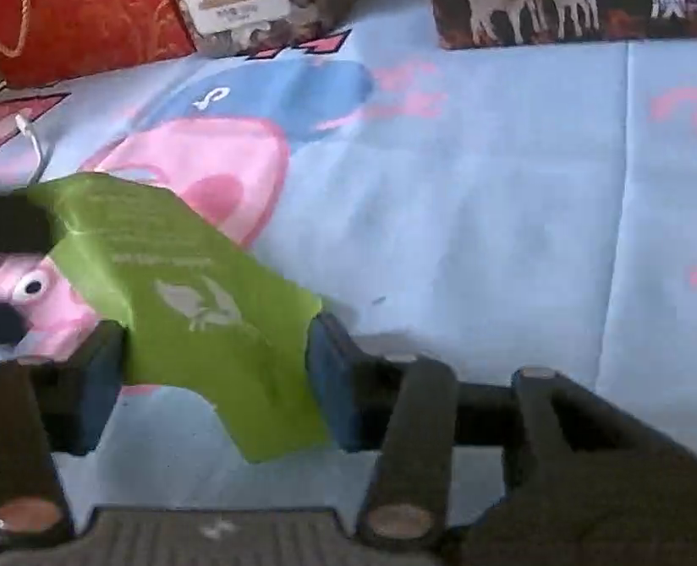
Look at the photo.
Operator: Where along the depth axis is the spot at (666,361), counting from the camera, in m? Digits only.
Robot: 0.13
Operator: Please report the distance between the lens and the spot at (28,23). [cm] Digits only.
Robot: 38
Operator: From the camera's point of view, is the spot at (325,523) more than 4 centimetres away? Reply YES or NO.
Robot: YES
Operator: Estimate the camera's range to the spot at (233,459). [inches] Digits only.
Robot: 6
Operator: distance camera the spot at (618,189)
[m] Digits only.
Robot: 0.17
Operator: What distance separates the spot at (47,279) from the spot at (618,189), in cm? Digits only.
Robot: 20
